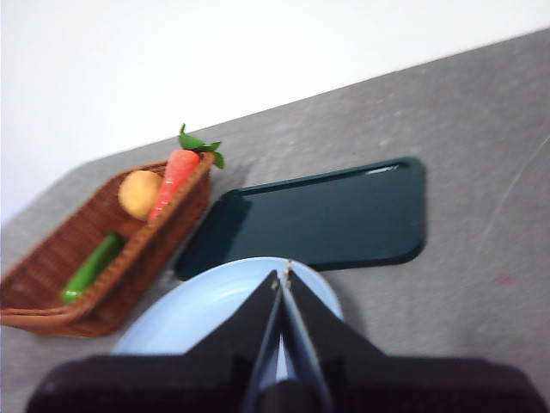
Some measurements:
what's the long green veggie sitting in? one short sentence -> The long green vegetable is in the brown basket.
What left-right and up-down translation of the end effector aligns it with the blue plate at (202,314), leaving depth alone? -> left 2.9 in, down 5.9 in
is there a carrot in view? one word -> Yes
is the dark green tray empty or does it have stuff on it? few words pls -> Empty
